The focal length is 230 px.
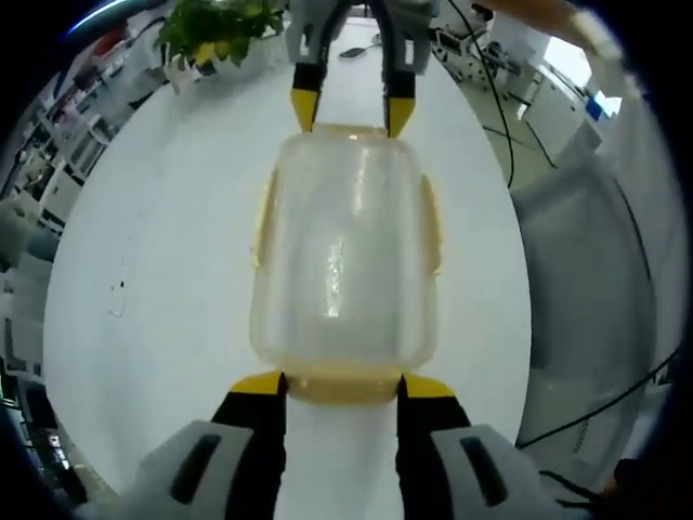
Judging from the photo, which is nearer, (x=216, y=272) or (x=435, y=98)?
(x=216, y=272)

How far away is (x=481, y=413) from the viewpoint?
0.183 metres

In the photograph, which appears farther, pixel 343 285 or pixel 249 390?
pixel 343 285

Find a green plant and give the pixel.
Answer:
(216, 27)

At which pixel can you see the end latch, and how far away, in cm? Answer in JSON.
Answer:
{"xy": [344, 388], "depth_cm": 10.7}

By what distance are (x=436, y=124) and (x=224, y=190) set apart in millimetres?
366

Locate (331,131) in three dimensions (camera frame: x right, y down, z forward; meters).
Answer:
(-0.009, -0.108, 0.157)

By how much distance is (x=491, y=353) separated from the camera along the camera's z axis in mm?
204

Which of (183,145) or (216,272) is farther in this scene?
(183,145)

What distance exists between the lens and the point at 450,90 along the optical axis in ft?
1.230

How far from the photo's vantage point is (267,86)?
381 millimetres

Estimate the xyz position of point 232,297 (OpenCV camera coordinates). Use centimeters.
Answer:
(-12.1, 3.0, 22.9)

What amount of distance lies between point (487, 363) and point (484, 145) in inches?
13.96

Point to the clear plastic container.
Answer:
(344, 260)

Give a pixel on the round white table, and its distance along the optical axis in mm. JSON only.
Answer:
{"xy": [164, 271], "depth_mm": 240}

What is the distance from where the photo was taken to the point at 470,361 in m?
0.203

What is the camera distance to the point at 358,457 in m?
0.174

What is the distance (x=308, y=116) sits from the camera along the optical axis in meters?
0.145

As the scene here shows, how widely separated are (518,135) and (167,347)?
2.917m

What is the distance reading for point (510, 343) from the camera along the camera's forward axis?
20.6cm

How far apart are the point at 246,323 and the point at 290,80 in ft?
1.701
